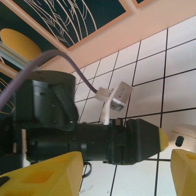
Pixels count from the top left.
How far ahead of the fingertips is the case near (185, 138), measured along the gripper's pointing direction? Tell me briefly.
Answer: The approach-axis offset between the TCP and the case near (185, 138) is 14.5 centimeters.
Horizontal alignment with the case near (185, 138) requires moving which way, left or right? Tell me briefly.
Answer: From the hand's current position, the case near (185, 138) is to the right.
